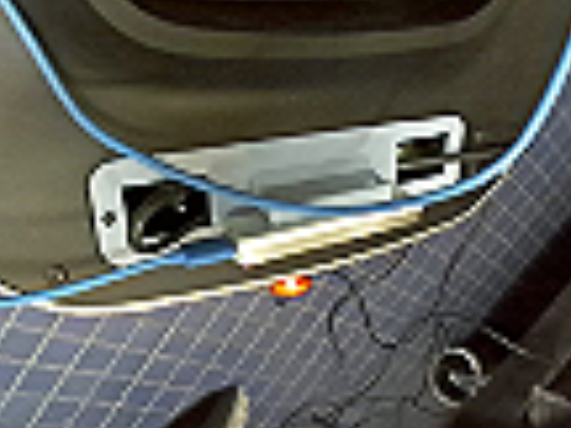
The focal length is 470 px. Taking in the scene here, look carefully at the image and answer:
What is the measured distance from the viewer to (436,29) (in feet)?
0.749

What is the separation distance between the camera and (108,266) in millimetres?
229

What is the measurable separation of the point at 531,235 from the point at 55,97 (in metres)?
1.019

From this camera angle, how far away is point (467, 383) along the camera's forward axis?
1.066 m

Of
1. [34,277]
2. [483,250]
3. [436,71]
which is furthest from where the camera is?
[483,250]

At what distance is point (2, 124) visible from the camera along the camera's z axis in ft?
0.615

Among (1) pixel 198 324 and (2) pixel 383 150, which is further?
(1) pixel 198 324

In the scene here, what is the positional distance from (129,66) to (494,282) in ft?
3.255

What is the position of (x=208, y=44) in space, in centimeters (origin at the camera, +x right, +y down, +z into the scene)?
(-3.0, -6.6, 18.6)

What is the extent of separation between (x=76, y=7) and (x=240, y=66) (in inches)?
2.68

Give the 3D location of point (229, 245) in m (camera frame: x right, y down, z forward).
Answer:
(-0.026, 0.015, 0.225)

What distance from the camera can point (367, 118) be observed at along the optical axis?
0.261m

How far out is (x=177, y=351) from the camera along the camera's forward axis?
2.343ft

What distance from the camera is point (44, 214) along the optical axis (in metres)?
0.207

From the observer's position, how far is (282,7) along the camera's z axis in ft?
0.804

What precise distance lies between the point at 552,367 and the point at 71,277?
88.9 cm

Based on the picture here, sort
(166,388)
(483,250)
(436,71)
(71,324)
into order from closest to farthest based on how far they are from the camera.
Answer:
(436,71), (71,324), (166,388), (483,250)

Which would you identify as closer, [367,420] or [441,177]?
[441,177]

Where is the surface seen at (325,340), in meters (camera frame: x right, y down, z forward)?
(0.072, 0.231, 0.855)

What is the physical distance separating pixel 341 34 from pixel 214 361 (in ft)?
2.120

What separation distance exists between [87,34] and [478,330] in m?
1.082

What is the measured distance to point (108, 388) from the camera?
26.97 inches

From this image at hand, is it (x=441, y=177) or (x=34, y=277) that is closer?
(x=34, y=277)
